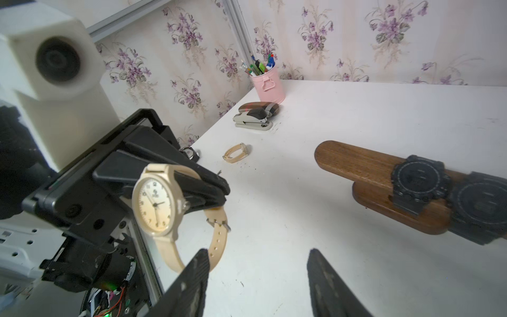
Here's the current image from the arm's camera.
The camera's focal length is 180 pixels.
<question>Would a move to the left bring the gripper in line with the watch @ (421, 182)?</question>
<answer>no</answer>
<question>Please estimate how far the watch @ (421, 182) lies ahead of the gripper tips along its pointing axis. Measure in inches. Round it. Digits only.</question>
<answer>5</answer>
